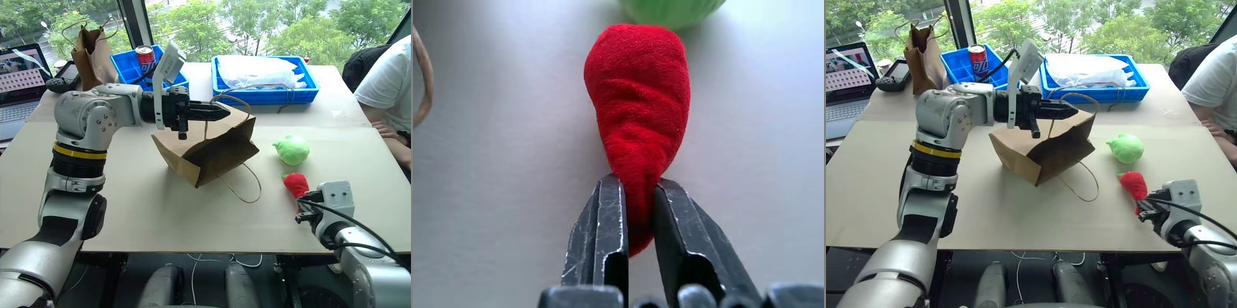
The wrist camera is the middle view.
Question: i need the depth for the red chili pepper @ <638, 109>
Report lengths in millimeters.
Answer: approx. 95 mm

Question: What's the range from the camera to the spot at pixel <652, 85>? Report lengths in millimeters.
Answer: approx. 97 mm

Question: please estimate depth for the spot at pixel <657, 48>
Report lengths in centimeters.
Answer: approx. 9.8 cm

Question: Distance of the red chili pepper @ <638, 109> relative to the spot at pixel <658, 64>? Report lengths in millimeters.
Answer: approx. 20 mm

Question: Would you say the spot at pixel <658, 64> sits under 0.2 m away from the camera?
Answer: yes

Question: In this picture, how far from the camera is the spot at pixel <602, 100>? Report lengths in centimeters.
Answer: approx. 10.3 cm

